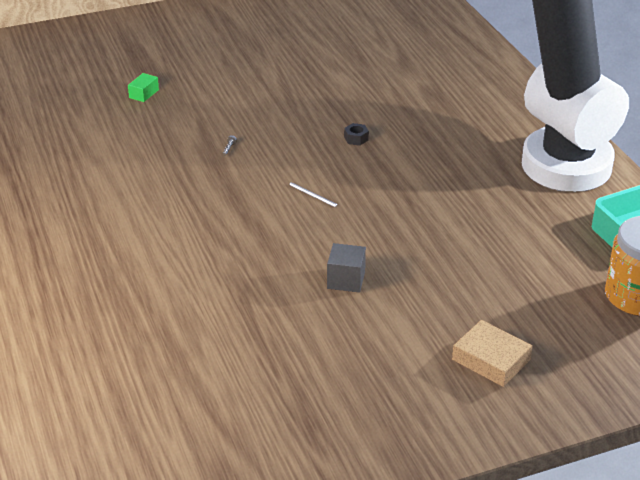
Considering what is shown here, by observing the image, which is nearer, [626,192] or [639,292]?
[639,292]

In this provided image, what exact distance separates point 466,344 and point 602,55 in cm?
269.6

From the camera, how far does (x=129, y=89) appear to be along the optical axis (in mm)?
1892

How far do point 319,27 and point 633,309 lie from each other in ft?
2.753

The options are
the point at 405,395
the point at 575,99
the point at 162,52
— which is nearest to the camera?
the point at 405,395

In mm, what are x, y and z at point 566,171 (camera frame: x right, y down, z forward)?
(340, -94, 1684)

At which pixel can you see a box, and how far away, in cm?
(492,352), 141.2 cm

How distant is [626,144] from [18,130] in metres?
2.146

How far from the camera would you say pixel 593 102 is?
5.314 ft

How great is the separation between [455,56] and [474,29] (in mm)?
101

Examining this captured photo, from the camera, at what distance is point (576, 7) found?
1526mm

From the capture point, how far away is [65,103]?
1891 millimetres

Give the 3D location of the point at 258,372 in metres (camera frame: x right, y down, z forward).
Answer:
(-0.072, 0.154, 1.421)

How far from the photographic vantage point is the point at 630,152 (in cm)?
347.6

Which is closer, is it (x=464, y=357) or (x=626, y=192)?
(x=464, y=357)

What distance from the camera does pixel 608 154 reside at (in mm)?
1715

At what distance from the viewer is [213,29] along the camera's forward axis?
208.0cm

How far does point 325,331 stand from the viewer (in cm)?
147.7
